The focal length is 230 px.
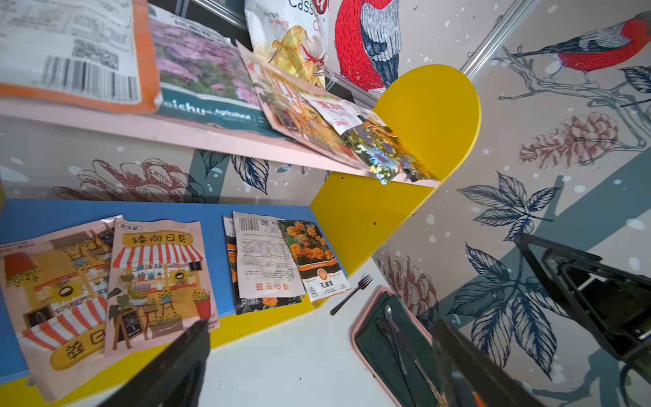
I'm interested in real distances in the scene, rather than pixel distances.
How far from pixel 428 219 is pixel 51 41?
852 millimetres

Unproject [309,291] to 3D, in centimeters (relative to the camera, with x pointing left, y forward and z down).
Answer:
(2.2, 41.1, 15.6)

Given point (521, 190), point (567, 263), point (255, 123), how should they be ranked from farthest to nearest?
point (521, 190)
point (567, 263)
point (255, 123)

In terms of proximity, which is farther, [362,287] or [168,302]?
[362,287]

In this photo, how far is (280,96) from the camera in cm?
21.0

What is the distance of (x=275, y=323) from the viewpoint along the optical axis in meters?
0.49

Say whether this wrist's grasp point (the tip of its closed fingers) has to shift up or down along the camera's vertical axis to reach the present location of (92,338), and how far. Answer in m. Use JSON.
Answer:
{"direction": "down", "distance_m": 0.082}

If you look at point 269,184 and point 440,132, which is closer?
point 440,132

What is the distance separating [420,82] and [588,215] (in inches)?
19.91

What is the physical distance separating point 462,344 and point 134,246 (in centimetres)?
38.5

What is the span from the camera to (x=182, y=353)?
7.7cm

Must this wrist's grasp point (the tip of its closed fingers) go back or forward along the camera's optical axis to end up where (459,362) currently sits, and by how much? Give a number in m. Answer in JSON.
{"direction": "back", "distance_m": 0.019}

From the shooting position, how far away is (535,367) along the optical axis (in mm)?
573

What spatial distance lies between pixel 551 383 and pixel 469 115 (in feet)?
2.19

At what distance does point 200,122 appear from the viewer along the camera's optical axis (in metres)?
0.13

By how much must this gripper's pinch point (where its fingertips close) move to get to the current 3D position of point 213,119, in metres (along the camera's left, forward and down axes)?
(0.064, 0.041, -0.095)

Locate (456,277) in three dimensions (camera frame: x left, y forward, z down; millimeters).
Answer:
(-423, 716, 232)

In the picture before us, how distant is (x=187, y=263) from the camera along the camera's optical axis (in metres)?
0.34

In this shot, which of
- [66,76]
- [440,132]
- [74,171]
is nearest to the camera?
[66,76]

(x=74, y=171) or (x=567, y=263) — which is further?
(x=74, y=171)

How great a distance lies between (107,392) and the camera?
1.020 ft

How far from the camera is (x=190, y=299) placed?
0.30 meters

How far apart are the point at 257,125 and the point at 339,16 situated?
44.1 cm

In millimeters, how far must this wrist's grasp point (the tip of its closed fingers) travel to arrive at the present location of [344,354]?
526

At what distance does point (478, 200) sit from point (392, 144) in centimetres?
49.4

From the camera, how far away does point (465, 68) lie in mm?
700

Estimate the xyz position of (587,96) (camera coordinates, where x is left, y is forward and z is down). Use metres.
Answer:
(-0.616, 0.527, -0.222)
